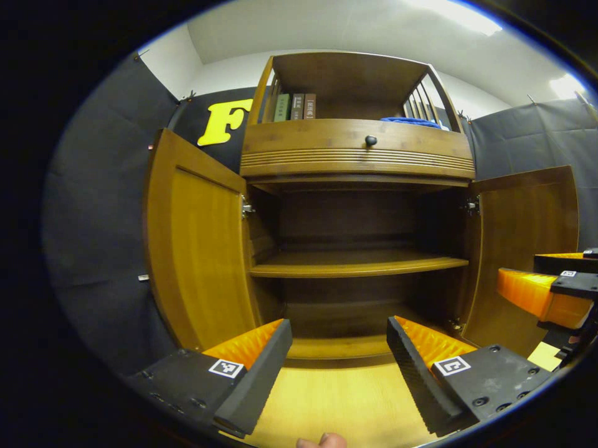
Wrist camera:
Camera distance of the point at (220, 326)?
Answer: 25.0 cm.
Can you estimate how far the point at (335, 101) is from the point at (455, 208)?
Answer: 77.6 cm.
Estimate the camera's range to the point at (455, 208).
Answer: 41.8 cm.
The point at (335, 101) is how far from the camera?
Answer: 78.5 cm.
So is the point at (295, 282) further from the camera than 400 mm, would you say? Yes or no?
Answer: Yes.
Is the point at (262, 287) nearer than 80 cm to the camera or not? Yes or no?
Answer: Yes.
